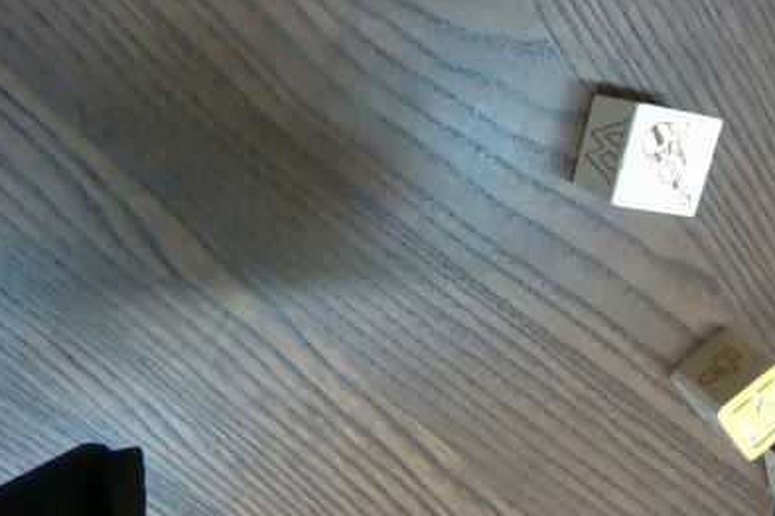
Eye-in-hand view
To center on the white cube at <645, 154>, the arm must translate right.
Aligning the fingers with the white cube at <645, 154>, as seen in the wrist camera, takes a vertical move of seventeen millimetres up.
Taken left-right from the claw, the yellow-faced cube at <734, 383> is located one hundred eight millimetres to the right.
